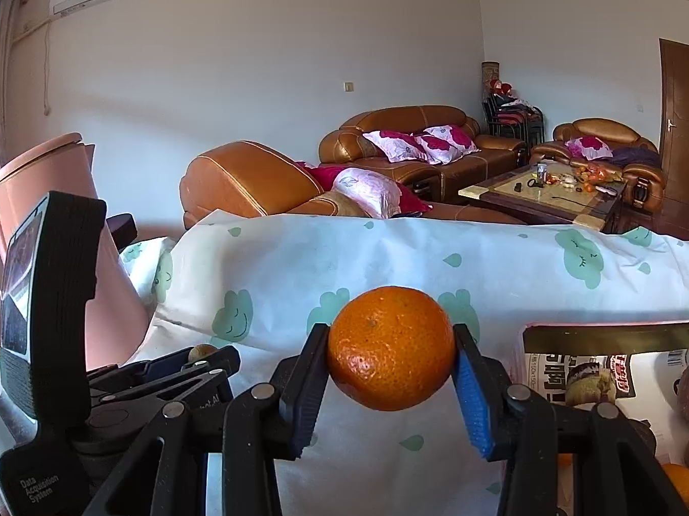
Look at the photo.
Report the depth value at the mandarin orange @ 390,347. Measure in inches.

Roughly 3.6 in.

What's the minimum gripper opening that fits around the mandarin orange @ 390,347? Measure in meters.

Probably around 0.042 m.

